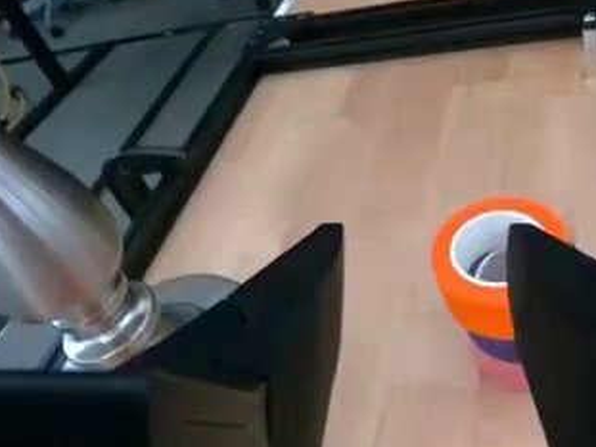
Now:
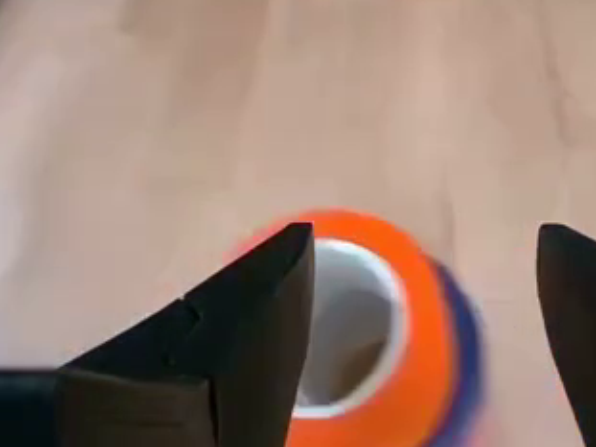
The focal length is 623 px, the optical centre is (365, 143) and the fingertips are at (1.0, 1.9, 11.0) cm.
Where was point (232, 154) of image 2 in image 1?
[421, 195]
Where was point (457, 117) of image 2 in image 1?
[579, 178]
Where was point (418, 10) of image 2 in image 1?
[553, 108]
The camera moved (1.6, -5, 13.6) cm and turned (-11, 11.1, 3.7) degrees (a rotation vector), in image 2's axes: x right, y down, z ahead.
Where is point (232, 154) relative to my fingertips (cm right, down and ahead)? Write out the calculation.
Same point in image 1: (421, 195)
Lens distortion: small
Corrected for the turn = (421, 195) rotated by (11, -11.1, -3.7) degrees = (299, 75)
Disparity in y = 75 - 154 = -79 px
Pixels from centre = 75 - 143 = -68 px
Depth = (focal length * move down - pixels from centre * move ahead) / disparity = (623 * (-5) - (-68) * 13.6) / (-79) = (-3115 - (-924.8)) / (-79) = -2190.2 / (-79) = 27.7 cm
Right of the camera = (x - centre x) * depth / focal length = (232 - 365) * 27.7 / 623 = -5.9 cm
Down from the camera = (y - centre y) * depth / focal length = (154 - 143) * 27.7 / 623 = 0.5 cm
Offset = (right, down, depth) - fingertips = (-5.9, 0.5, 27.7) - (1.0, 1.9, 11.0) = (-6.9, -1.4, 16.7) cm
If I closed now, would that point be between the fingertips? no
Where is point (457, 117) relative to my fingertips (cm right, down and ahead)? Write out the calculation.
Same point in image 1: (579, 178)
Lens distortion: small
Corrected for the turn = (579, 178) rotated by (11, -11.1, -3.7) degrees = (450, 49)
Disparity in y = 49 - 117 = -68 px
Pixels from centre = 49 - 143 = -94 px
Depth = (focal length * move down - pixels from centre * move ahead) / disparity = (623 * (-5) - (-94) * 13.6) / (-68) = (-3115 - (-1278.4)) / (-68) = -1836.6 / (-68) = 27.0 cm
Right of the camera = (x - centre x) * depth / focal length = (457 - 365) * 27.0 / 623 = 4.0 cm
Down from the camera = (y - centre y) * depth / focal length = (117 - 143) * 27.0 / 623 = -1.1 cm
Offset = (right, down, depth) - fingertips = (4.0, -1.1, 27.0) - (1.0, 1.9, 11.0) = (3.0, -3.0, 16.0) cm
If I closed now, would that point be between the fingertips? no
